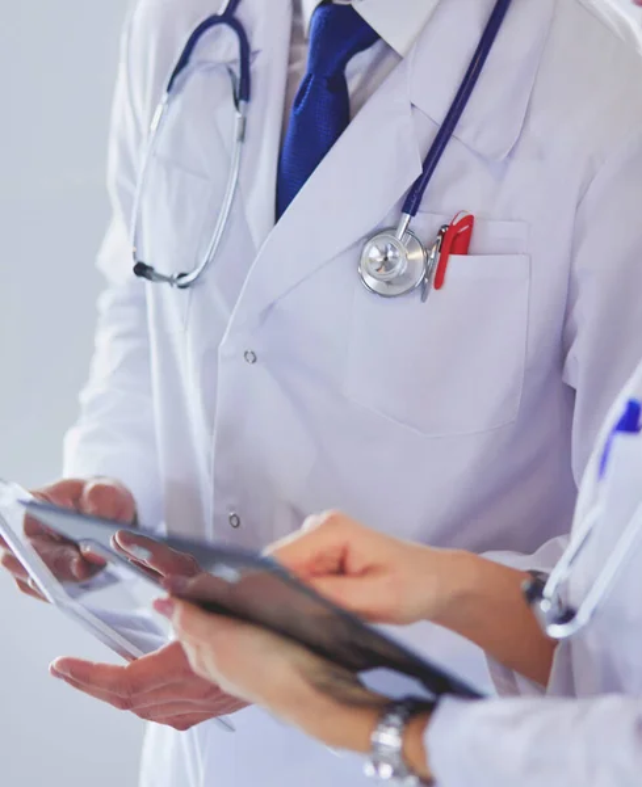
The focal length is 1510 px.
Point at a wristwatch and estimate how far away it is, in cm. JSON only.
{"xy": [393, 744], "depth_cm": 76.2}
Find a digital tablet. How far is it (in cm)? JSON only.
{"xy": [265, 602], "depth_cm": 72.3}
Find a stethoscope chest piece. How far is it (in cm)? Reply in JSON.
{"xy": [393, 264], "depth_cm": 95.5}
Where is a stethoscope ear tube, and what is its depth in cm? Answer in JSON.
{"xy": [236, 150], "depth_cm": 101.3}
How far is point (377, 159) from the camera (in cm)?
95.8
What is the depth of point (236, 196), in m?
1.03
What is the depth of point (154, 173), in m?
1.07
